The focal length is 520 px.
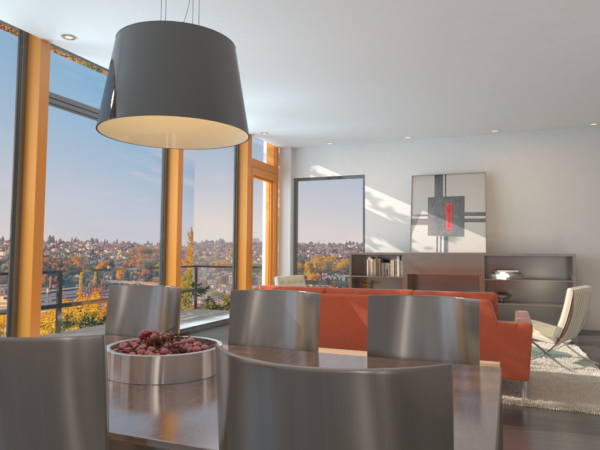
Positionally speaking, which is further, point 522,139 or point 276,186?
point 276,186

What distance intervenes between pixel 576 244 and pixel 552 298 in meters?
0.93

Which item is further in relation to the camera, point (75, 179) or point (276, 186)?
point (276, 186)

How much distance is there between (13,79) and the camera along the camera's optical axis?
4821 millimetres

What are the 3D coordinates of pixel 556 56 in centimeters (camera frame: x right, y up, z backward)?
(259, 165, -524)

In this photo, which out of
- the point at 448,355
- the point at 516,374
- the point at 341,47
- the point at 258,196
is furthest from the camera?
the point at 258,196

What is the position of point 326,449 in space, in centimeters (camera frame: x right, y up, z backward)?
(4, -38, -86)

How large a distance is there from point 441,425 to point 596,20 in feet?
15.4

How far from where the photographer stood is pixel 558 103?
6869mm

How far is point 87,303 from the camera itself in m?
5.62

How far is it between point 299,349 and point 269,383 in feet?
5.37

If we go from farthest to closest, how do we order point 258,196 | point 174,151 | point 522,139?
1. point 258,196
2. point 522,139
3. point 174,151

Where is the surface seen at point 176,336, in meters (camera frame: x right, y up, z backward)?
(-0.51, -0.48, -2.15)

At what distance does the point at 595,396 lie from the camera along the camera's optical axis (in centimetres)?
408

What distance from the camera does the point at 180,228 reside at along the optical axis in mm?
6896

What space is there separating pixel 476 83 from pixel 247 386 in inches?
233

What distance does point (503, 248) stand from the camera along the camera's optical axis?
849 centimetres

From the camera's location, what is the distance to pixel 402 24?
454 centimetres

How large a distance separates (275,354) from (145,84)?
124 centimetres

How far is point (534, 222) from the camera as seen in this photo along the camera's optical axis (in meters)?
8.34

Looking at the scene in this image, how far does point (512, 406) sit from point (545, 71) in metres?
3.66

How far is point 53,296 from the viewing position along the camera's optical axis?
5.20 m
